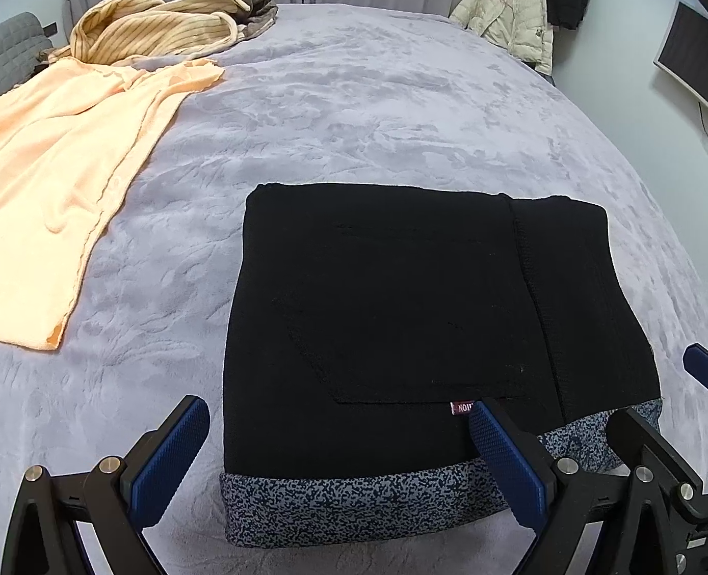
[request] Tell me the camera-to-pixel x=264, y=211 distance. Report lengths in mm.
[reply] 182
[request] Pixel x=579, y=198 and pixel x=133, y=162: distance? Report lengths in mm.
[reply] 515
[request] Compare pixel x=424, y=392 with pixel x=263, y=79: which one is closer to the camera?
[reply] pixel x=424, y=392
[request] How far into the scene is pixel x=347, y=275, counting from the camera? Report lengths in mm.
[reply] 153
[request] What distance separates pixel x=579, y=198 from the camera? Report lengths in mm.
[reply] 305
